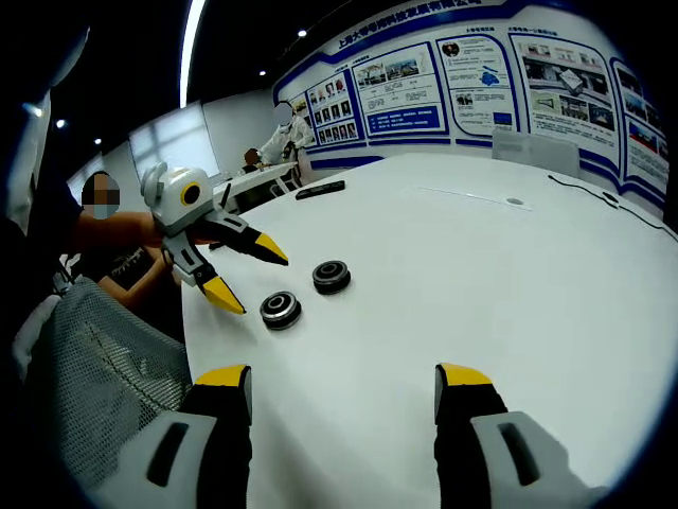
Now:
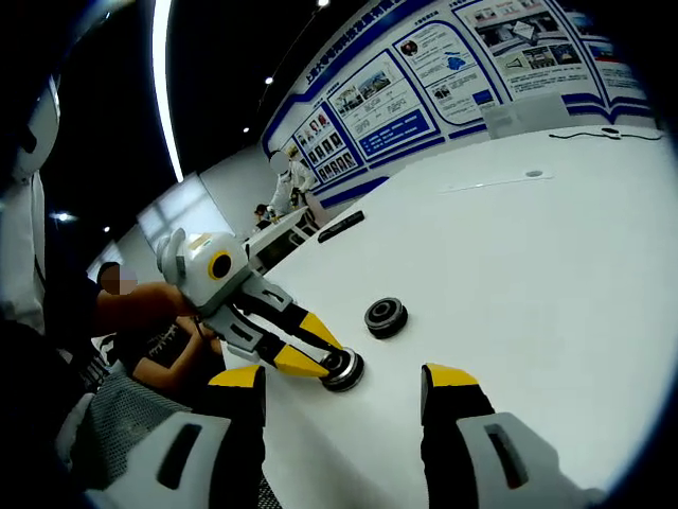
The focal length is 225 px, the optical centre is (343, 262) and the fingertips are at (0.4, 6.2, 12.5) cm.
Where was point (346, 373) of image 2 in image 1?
[282, 314]
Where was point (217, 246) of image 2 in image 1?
[192, 178]
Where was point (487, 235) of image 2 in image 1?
[446, 237]
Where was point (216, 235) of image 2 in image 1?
[193, 170]
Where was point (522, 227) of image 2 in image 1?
[481, 241]
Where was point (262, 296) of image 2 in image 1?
[224, 222]
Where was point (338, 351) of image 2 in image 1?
[282, 293]
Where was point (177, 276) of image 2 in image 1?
[154, 199]
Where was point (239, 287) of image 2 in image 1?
[203, 217]
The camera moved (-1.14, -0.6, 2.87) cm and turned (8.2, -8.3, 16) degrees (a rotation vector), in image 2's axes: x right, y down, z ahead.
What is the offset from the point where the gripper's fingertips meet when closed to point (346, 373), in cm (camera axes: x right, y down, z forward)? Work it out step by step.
Match in image 1: (282, 314)
Lens distortion: too large to triangulate
Estimated depth ≈ 17.6 cm
Right of the camera ≈ 0.2 cm
Down from the camera ≈ 9.5 cm
Offset = (right, down, depth) − fingertips = (0.2, 9.5, 17.6) − (0.4, 6.2, 12.5) = (-0.2, 3.3, 5.1) cm
Between the fingers? no
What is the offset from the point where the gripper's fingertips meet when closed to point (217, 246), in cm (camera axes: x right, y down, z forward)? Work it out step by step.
Match in image 1: (192, 178)
Lens distortion: too large to triangulate
Estimated depth ≈ 17.5 cm
Right of the camera ≈ -11.0 cm
Down from the camera ≈ -1.4 cm
Offset = (right, down, depth) − fingertips = (-11.0, -1.4, 17.5) − (0.4, 6.2, 12.5) = (-11.4, -7.6, 5.0) cm
Between the fingers? no
